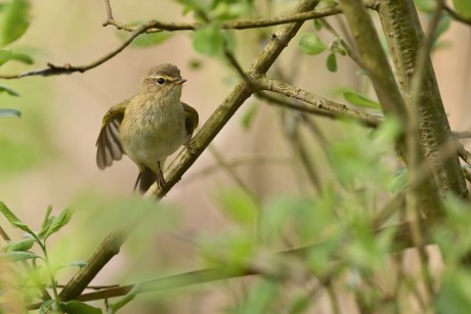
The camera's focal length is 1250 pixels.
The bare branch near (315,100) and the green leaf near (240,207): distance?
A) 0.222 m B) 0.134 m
A

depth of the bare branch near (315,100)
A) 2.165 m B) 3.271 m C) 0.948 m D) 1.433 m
C

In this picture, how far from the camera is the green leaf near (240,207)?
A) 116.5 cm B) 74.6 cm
B

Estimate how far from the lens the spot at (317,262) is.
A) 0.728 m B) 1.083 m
A

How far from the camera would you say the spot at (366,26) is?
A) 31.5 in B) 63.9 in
A

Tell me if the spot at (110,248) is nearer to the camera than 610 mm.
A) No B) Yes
A

